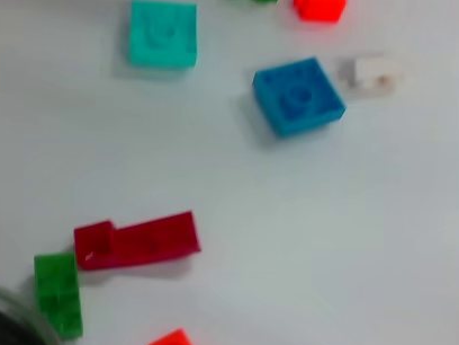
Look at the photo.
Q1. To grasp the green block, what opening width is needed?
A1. Approx. 0.016 m

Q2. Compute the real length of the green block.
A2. Approx. 0.032 m

